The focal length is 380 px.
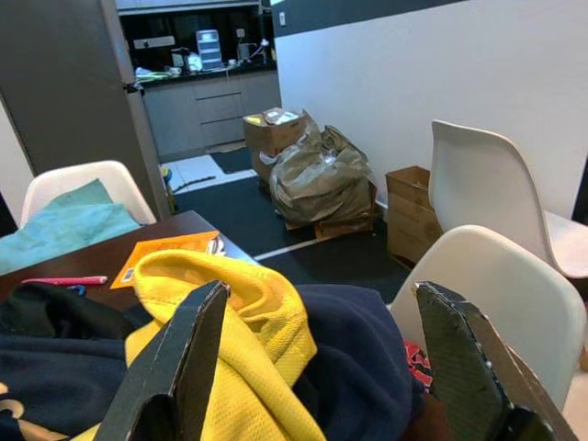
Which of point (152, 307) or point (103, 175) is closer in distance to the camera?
point (152, 307)

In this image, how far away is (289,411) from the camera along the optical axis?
15.7cm

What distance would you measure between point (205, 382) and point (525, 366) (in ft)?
0.22

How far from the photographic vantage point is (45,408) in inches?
7.94

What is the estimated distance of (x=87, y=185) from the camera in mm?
965

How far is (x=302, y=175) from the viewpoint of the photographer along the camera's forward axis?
1693 mm

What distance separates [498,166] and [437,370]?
0.83 meters

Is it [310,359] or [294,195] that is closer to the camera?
[310,359]

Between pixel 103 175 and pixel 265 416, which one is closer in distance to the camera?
pixel 265 416

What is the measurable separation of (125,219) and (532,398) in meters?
0.93

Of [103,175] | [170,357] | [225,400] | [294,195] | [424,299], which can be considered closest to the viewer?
[170,357]

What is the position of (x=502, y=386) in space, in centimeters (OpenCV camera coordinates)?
(3.7, 2.9, 6.7)

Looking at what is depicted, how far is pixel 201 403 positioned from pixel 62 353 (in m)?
0.18

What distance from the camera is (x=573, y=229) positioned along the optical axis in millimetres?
1061

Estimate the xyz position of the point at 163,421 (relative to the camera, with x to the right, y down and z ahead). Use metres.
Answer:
(-0.024, 0.036, 0.068)

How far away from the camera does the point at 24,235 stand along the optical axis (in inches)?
31.73

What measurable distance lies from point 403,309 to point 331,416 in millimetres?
402

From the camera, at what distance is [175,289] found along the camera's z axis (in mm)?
192

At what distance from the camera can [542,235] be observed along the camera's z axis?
2.635ft

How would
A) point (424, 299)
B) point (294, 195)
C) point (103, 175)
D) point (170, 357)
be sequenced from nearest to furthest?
point (170, 357), point (424, 299), point (103, 175), point (294, 195)

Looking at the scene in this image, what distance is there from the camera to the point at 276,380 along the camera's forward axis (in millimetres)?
166

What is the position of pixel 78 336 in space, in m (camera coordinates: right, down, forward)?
(-0.144, 0.076, 0.250)

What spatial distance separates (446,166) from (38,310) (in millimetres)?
907
